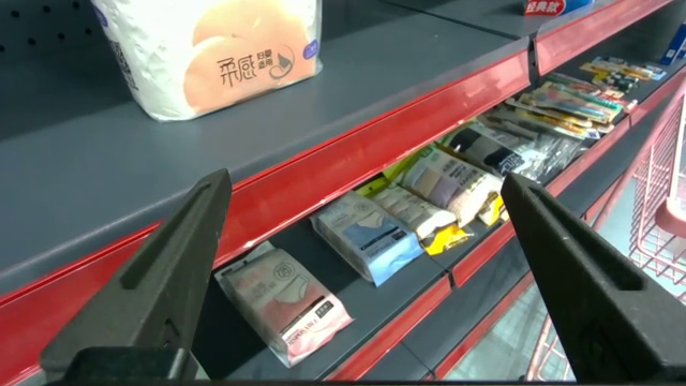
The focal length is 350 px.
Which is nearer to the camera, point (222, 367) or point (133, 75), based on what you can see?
point (133, 75)

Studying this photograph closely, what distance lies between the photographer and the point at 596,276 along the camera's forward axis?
8.2 centimetres

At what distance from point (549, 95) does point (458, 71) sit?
0.941m

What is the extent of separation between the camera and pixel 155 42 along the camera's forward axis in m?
0.227

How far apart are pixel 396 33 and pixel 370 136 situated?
0.196 m

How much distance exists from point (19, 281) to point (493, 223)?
749 mm

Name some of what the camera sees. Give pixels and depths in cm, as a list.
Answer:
- matching pack [214,54]: 24.9 cm

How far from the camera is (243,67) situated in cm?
26.7

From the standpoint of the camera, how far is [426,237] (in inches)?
27.54

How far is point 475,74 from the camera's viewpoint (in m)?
0.334

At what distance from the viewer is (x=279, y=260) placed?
661 millimetres

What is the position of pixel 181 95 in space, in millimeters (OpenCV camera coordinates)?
(-117, -73, 256)

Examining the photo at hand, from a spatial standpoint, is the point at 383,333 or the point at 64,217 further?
the point at 383,333

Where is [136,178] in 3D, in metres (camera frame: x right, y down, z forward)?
(-0.128, -0.011, 0.219)

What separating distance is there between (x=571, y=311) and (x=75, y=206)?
24.1 centimetres

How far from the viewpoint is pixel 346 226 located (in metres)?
0.702

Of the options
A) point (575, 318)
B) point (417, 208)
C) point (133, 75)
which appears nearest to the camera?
point (575, 318)

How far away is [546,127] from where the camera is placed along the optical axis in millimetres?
966
